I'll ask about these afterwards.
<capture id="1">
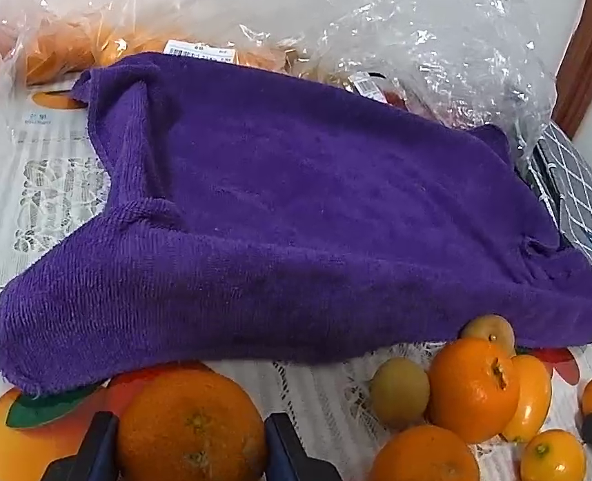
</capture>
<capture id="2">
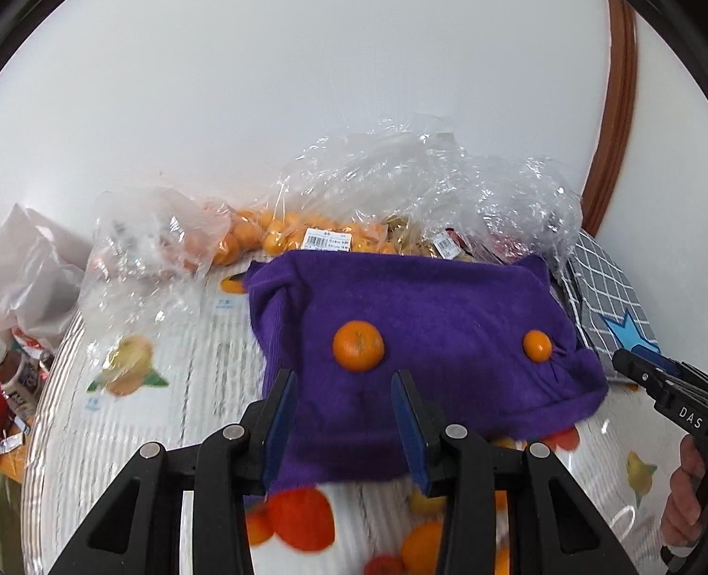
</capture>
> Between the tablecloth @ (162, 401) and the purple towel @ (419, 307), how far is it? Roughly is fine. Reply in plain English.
Approximately 27 cm.
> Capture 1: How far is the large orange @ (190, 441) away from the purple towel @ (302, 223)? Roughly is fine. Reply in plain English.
approx 14 cm
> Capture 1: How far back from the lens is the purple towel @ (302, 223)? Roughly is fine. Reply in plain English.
The purple towel @ (302, 223) sits about 22 cm away.
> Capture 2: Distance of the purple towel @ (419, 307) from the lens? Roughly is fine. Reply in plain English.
Approximately 31 cm.
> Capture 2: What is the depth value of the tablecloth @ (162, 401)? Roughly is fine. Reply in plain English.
18 cm.
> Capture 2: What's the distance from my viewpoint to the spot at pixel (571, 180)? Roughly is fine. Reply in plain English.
Looks like 50 cm.
